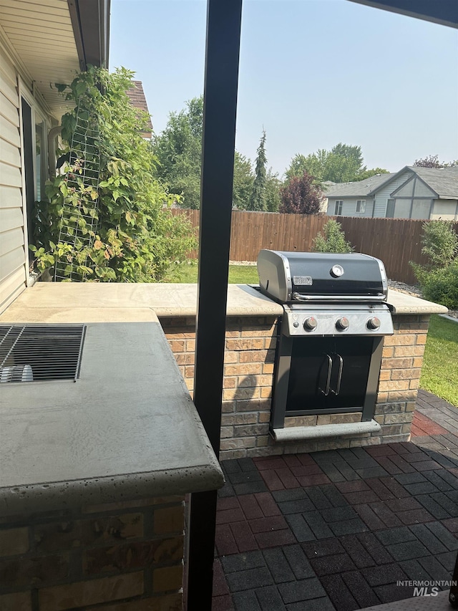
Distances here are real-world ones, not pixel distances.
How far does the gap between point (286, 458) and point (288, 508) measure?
0.50 metres

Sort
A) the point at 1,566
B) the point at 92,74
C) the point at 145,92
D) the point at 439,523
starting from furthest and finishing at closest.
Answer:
the point at 145,92
the point at 92,74
the point at 439,523
the point at 1,566

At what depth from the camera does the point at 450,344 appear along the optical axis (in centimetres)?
543

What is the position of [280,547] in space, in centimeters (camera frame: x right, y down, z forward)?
(23, 110, 197)

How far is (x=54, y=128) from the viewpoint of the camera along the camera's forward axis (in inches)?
162

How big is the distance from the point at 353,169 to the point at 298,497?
3745 cm

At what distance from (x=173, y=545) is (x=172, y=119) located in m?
21.3

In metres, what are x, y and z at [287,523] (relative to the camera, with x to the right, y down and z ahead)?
(0.29, 1.08, 2.13)

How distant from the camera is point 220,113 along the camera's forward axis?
3.60 feet

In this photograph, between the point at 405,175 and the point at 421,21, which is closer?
the point at 421,21

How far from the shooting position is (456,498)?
7.69 feet

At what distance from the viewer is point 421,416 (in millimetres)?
3346

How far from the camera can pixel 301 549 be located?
1964mm

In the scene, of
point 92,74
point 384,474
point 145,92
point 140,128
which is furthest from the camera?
point 145,92

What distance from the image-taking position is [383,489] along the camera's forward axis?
7.93ft

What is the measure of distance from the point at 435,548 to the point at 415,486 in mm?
484

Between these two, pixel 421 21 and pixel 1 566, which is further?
pixel 421 21

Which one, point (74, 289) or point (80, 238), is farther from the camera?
point (80, 238)

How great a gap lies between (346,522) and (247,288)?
61.4 inches

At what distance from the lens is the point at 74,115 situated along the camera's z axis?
3.42m

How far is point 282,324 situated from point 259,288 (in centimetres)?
55

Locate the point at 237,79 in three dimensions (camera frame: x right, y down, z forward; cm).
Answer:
(2, -57, 109)

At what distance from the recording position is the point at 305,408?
268cm
